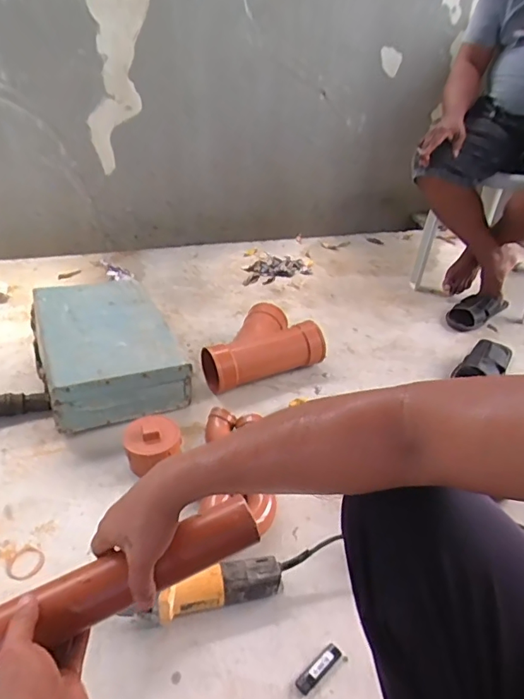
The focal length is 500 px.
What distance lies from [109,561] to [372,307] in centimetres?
111.0

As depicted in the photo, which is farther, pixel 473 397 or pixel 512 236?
pixel 512 236

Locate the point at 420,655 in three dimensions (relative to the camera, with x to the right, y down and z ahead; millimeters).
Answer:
(131, 252, 413)

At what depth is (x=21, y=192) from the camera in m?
1.829

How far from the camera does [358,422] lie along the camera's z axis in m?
0.404

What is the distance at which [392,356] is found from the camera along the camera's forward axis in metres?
1.262

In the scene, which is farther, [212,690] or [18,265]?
[18,265]

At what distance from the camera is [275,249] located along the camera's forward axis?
5.717ft

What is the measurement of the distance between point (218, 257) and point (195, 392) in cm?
72.7

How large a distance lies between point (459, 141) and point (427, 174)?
0.315ft

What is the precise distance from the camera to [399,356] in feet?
4.120

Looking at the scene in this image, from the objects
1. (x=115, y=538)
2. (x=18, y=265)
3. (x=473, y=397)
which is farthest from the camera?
(x=18, y=265)

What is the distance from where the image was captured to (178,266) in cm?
171.3

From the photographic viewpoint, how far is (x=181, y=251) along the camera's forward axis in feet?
5.821

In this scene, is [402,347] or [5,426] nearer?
[5,426]

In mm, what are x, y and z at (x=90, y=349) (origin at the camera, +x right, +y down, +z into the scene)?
(-379, 1, 1106)

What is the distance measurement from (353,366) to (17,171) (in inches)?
55.77

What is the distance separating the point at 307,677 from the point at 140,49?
74.00 inches

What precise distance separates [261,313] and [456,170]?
1.814 feet

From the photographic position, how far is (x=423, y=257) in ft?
4.955

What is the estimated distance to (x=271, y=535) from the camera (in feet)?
2.832

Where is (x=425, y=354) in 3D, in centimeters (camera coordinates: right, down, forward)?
(40.8, 1.2, 124.7)

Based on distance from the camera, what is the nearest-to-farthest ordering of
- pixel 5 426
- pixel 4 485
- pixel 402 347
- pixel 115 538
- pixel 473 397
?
pixel 473 397 → pixel 115 538 → pixel 4 485 → pixel 5 426 → pixel 402 347
